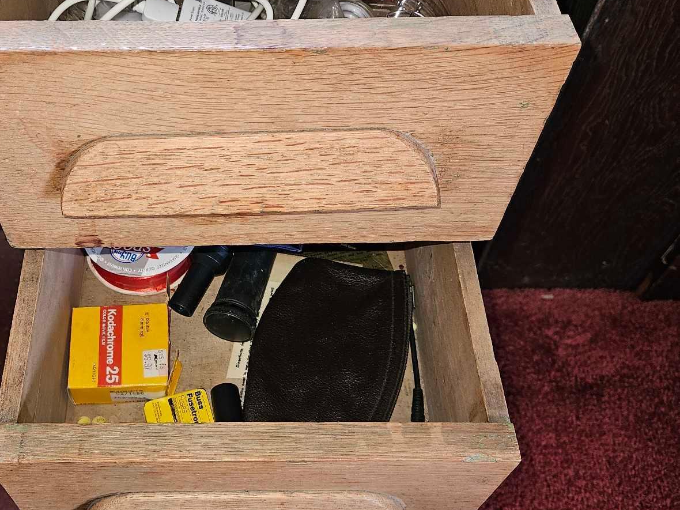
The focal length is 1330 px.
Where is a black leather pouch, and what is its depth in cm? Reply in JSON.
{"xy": [329, 344], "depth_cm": 82.4}
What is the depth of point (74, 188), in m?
0.658
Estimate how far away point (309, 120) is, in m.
0.643
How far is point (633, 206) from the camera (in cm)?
99.0
